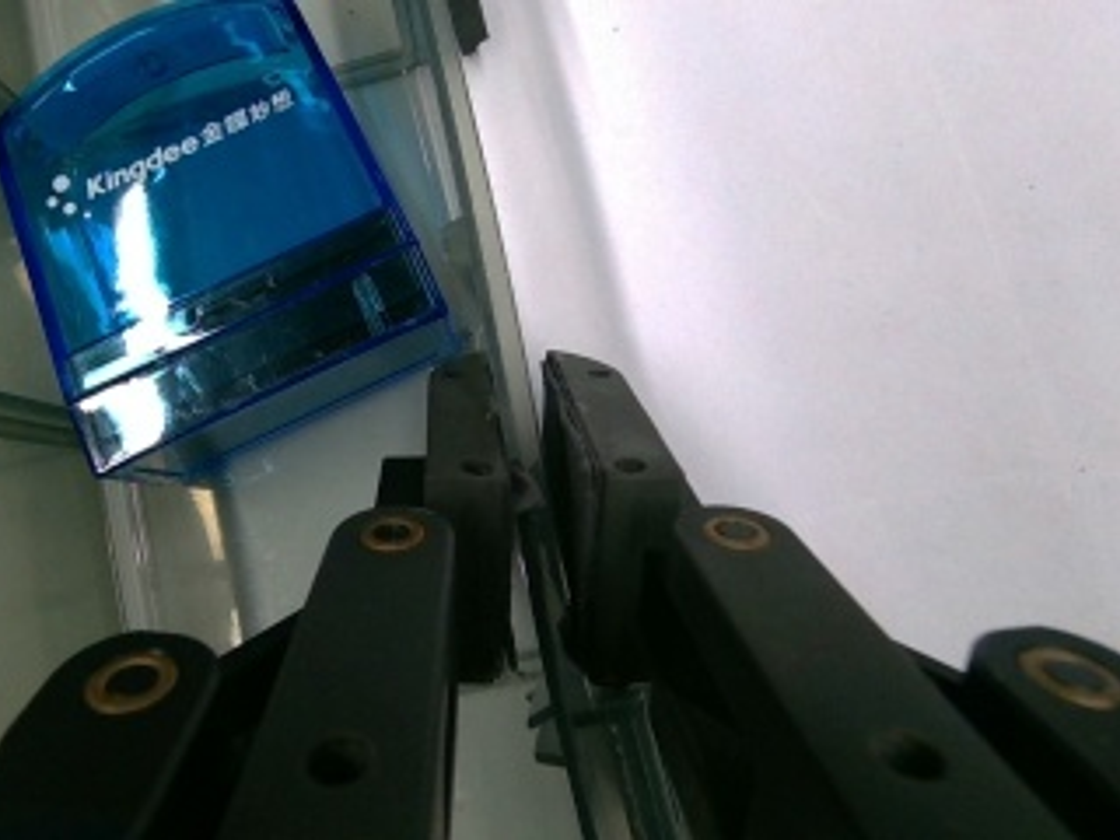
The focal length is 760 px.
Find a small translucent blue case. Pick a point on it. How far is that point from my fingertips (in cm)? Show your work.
Where the fingertips would meet: at (536, 433), depth ≈ 11.2 cm
Small translucent blue case: at (236, 288), depth ≈ 9.7 cm
Ahead = object depth - fingertip depth = 9.7 - 11.2 = -1.5 cm
Right of the fingertips ≈ -4.0 cm
Down from the fingertips ≈ -1.9 cm
Total distance = √(ahead² + right² + down²) = √((-1.5)² + (-4.0)² + (-1.9)²) = 4.7 cm
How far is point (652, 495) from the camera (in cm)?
7.5
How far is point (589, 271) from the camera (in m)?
0.117
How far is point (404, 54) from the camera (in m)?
0.123
